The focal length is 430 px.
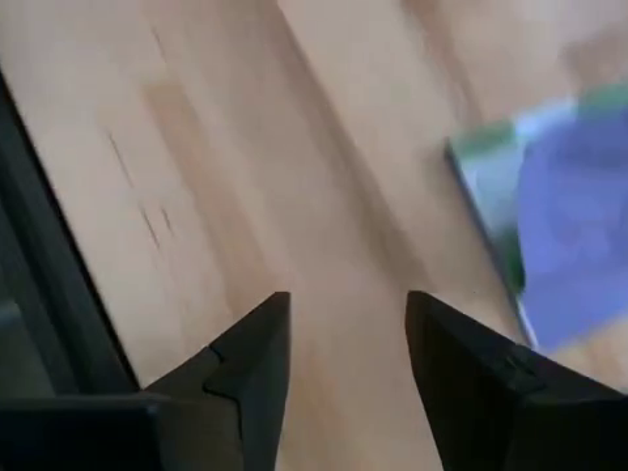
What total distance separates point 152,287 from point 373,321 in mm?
70

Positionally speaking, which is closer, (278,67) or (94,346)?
(94,346)

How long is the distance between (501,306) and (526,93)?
7.9 cm

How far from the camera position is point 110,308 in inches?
5.08

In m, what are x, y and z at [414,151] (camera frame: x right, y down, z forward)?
(0.035, -0.029, 0.147)

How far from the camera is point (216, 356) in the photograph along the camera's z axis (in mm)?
69

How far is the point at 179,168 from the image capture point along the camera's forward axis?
13.9 cm

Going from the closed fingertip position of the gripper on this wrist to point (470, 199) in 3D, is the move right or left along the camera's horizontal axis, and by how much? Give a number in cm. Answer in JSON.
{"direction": "right", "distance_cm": 4.3}

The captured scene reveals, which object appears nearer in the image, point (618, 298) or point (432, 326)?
point (432, 326)

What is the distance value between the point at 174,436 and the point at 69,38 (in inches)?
6.12

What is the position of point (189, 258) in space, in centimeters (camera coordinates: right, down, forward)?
(-3.9, 0.7, 13.4)

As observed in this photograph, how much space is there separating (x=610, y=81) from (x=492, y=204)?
0.235ft

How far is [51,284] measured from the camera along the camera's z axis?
0.130 metres

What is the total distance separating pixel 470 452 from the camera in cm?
7.2

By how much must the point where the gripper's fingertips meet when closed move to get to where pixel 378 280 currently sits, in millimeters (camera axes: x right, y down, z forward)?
(10, -4, 28)

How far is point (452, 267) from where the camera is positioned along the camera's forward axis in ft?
0.462

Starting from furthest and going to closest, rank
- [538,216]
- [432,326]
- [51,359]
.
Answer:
1. [538,216]
2. [51,359]
3. [432,326]

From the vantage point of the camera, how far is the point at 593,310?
142mm

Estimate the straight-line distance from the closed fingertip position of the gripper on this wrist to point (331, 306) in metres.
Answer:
0.026

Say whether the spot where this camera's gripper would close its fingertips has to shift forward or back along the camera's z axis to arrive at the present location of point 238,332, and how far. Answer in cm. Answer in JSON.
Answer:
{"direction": "back", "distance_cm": 3.0}

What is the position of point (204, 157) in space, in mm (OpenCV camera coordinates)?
(-36, -26, 140)

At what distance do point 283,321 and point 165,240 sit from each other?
6.4cm

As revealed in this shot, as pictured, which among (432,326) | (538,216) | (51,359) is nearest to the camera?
(432,326)

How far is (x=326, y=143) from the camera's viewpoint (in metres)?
0.145

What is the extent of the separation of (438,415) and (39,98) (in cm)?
15.3

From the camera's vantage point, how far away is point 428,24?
157 millimetres

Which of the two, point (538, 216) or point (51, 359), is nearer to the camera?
point (51, 359)
